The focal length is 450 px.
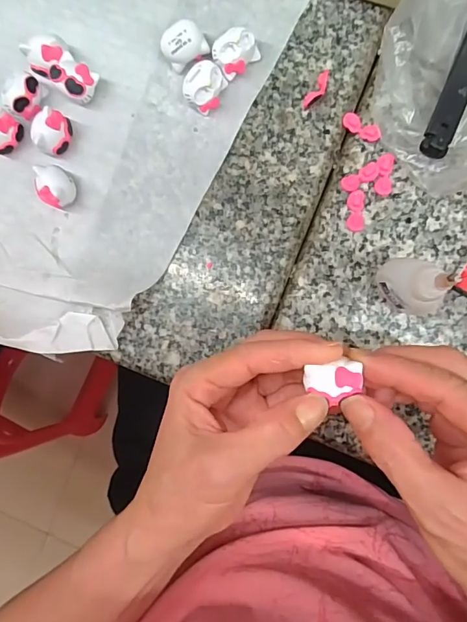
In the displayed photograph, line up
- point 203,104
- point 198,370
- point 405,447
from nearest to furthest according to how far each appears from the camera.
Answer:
point 405,447 < point 198,370 < point 203,104

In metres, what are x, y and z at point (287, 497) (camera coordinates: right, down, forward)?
(0.041, 0.143, 0.345)

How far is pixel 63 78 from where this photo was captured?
0.270 m

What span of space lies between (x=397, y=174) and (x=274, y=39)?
0.371ft

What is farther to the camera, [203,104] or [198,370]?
[203,104]

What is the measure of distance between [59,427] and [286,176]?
72.3 centimetres

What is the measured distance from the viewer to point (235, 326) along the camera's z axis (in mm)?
284

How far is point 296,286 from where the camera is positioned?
28.5 centimetres

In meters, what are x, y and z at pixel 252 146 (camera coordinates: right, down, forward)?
(0.012, -0.103, 0.282)

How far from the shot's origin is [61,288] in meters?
0.282

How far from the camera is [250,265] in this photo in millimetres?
283

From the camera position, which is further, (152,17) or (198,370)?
(152,17)

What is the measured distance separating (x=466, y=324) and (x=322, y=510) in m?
0.174

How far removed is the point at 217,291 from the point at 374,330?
0.100 meters

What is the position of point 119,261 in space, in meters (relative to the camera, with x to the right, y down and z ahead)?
(-0.072, -0.032, 0.288)

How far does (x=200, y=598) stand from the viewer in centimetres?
28.7

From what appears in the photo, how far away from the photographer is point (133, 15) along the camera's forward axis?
287 millimetres

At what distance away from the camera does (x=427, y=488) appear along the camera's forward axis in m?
0.184

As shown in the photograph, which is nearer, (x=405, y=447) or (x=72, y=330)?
(x=405, y=447)

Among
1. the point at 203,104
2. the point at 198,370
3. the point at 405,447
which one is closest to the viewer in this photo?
the point at 405,447

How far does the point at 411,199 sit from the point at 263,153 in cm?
9.5

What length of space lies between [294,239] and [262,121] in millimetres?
76

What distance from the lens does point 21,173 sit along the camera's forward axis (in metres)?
0.295
